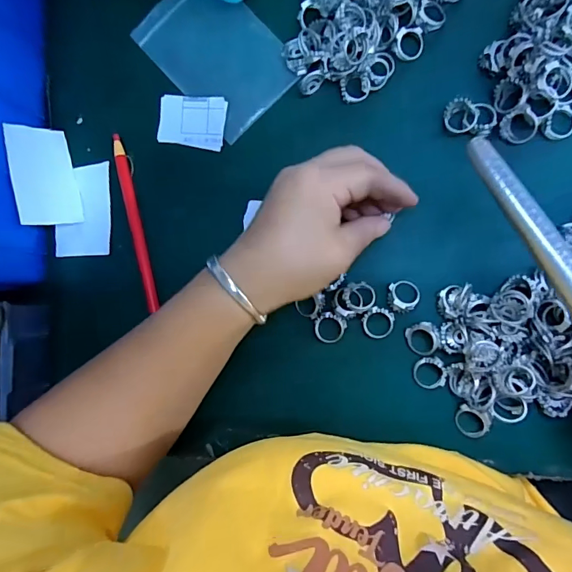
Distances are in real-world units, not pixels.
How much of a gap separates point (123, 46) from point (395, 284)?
0.924 feet

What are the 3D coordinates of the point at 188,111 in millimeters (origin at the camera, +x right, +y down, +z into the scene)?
(-75, -134, 336)

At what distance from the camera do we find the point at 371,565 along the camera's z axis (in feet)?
0.566

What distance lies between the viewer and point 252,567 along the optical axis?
0.492 ft

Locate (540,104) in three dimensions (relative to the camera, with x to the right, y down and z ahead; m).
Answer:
(0.169, -0.120, 0.289)

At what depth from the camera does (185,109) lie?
336 millimetres

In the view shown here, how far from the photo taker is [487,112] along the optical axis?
0.987 ft

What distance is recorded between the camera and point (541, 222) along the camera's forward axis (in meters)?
0.216

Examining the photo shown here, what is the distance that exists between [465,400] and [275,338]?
5.43 inches

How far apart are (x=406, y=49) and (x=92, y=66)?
0.246 meters

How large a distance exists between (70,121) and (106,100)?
0.115 ft

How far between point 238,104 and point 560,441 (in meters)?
0.328

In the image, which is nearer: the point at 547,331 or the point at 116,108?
the point at 547,331

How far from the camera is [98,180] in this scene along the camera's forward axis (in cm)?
34.9

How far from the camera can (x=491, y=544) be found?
19.4 centimetres

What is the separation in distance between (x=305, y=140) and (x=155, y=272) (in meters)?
0.154

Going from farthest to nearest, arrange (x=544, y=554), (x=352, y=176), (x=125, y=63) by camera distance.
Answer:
(x=125, y=63) → (x=352, y=176) → (x=544, y=554)

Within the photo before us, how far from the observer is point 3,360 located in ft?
0.981

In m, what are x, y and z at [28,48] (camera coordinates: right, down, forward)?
(-0.201, -0.185, 0.340)

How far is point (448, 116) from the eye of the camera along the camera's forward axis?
0.989 feet

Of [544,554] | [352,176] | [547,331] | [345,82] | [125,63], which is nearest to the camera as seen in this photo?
[544,554]

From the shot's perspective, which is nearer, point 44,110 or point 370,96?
point 370,96

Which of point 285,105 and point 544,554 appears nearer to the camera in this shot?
point 544,554
